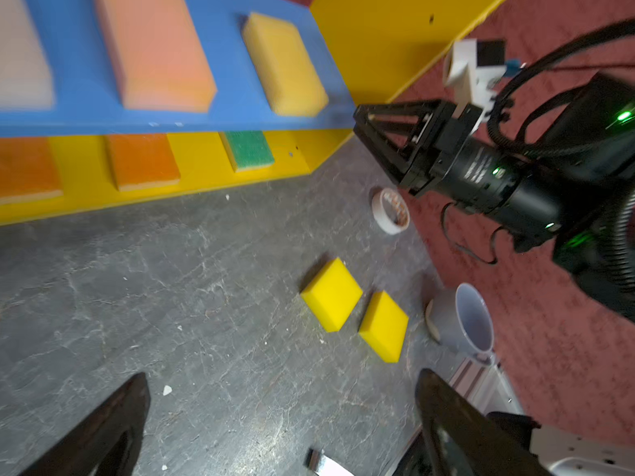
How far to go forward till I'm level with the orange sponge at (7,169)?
19.7 centimetres
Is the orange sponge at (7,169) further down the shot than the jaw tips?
no
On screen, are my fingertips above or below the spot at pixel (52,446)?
above
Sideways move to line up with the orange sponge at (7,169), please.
25.6 centimetres left
